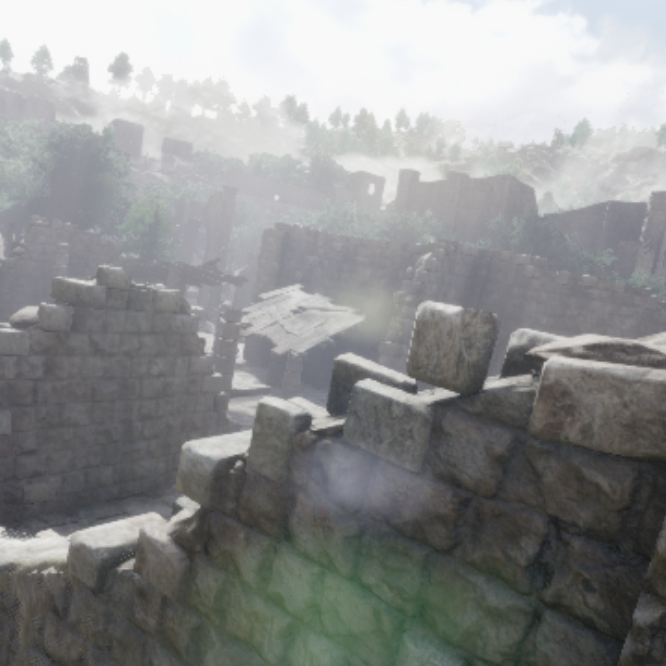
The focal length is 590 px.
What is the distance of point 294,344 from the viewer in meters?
20.6

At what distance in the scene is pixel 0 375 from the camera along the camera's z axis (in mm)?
9012

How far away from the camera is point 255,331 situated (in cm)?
2111

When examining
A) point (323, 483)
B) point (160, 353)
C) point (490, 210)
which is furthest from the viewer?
point (490, 210)

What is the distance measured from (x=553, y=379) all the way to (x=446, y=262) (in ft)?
61.4

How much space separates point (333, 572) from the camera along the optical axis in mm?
3412

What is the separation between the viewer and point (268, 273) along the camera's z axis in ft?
94.7

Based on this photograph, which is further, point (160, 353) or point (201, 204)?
point (201, 204)

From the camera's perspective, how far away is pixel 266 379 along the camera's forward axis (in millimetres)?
25293

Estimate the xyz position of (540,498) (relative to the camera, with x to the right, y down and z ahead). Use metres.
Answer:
(0.99, 0.79, 2.72)

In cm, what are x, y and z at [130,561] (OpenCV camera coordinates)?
(-163, 187, 475)

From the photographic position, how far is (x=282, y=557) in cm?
364

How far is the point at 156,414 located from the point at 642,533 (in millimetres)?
10370

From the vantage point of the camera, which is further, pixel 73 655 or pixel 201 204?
pixel 201 204

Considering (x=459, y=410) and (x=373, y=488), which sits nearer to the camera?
(x=459, y=410)

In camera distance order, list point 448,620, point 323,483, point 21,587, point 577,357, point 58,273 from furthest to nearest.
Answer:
point 58,273, point 21,587, point 323,483, point 448,620, point 577,357

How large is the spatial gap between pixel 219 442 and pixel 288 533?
947 millimetres

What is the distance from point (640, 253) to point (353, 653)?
4157 cm

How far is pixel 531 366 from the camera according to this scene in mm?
2871

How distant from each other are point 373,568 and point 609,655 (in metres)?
1.26

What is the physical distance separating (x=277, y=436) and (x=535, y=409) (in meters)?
1.62

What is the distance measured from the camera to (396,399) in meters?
3.18

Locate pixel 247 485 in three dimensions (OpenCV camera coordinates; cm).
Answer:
(-55, 101, 383)
